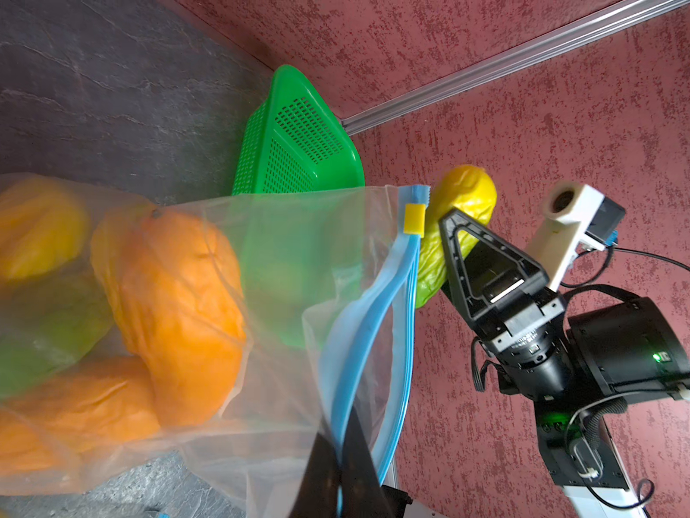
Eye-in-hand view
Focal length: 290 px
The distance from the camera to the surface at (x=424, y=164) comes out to 0.74 m.
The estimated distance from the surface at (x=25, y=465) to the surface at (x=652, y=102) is 0.92 m.
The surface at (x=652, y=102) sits 0.54 m from the camera.
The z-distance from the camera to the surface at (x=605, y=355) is 0.24 m.
